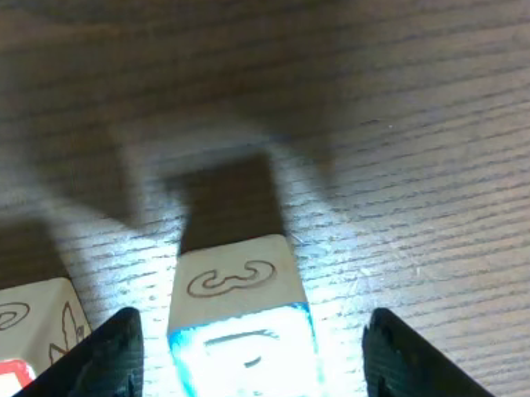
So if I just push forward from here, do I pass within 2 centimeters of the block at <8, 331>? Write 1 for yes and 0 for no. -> 0
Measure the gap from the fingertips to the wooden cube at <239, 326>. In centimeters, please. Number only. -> 0.5
